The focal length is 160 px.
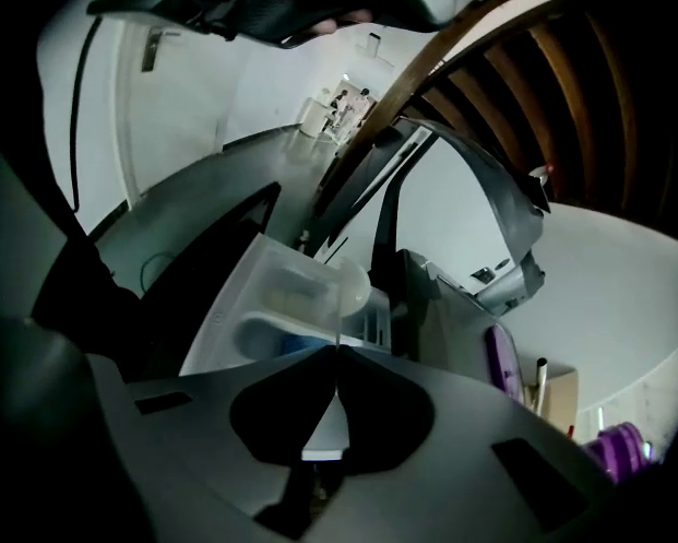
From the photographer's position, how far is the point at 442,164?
313mm

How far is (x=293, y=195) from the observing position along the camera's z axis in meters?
1.566

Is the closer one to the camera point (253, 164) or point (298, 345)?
point (298, 345)

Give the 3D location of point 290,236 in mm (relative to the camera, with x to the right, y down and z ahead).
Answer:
(-383, -278, 1272)

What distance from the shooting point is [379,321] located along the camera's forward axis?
18.1 centimetres

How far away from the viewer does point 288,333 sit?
125 mm

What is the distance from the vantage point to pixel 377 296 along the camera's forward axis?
0.557ft

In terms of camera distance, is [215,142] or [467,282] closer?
[467,282]

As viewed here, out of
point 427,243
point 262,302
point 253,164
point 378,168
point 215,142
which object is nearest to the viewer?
point 262,302

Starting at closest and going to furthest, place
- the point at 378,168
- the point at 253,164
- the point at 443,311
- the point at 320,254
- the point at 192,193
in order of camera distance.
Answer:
the point at 443,311 < the point at 378,168 < the point at 320,254 < the point at 192,193 < the point at 253,164

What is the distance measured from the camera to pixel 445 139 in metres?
0.298

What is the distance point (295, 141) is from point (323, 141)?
42.73 inches

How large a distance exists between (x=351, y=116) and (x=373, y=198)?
13.382 ft

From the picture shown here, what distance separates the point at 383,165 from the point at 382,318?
1.703 feet

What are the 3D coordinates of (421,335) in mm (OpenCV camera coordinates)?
(67, 52, 121)

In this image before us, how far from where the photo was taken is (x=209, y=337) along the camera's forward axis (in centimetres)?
8.8

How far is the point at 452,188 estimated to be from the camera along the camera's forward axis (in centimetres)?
30.3

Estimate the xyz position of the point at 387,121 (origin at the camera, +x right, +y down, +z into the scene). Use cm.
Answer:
(34.6, -107.0, 90.9)

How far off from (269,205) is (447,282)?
0.223 metres

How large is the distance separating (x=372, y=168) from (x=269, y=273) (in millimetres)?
587

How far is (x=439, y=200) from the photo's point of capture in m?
0.332

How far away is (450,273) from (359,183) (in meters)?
0.464

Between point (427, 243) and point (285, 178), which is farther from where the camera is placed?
point (285, 178)
